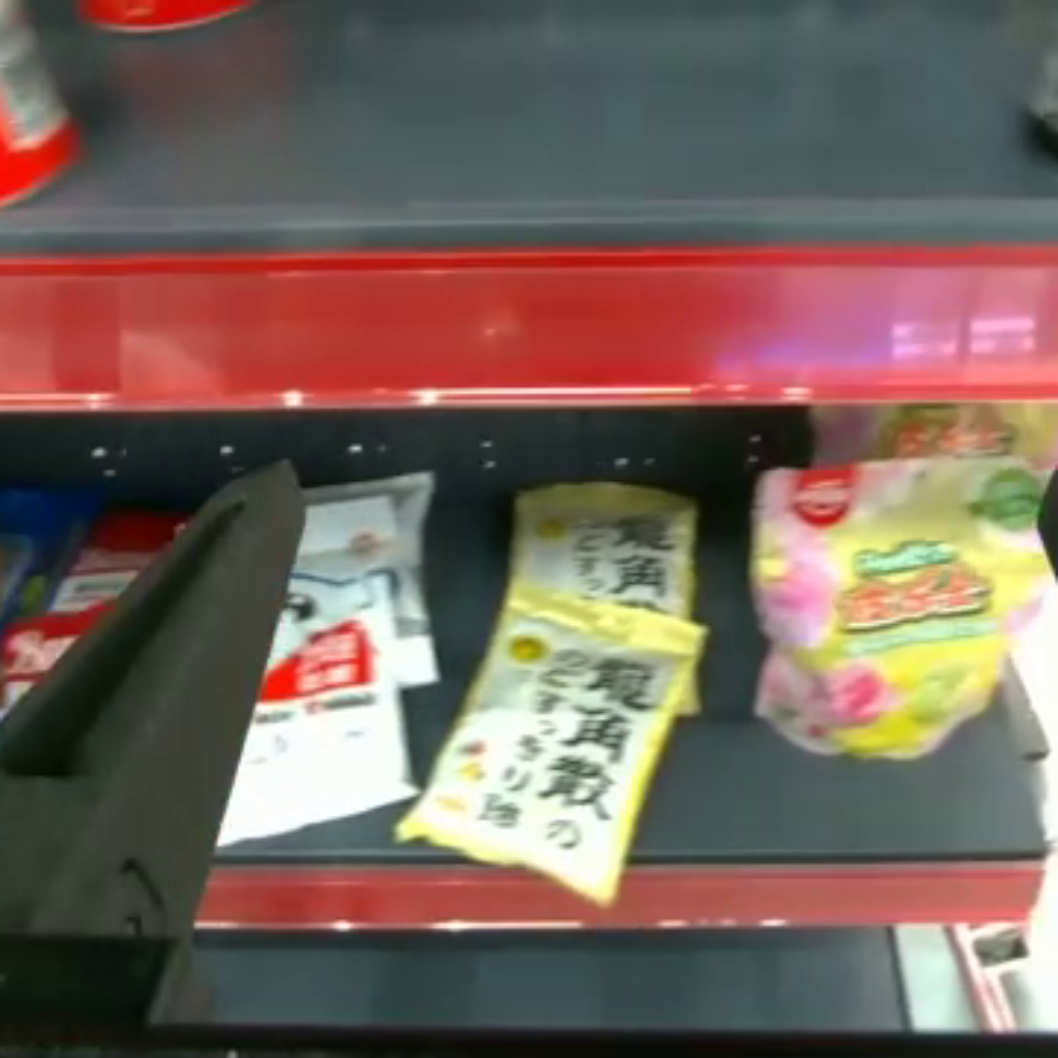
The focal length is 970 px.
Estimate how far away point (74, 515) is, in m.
0.721
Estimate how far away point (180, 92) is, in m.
0.301
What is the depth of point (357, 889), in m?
0.563
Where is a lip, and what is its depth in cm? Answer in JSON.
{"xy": [598, 324], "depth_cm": 25.3}
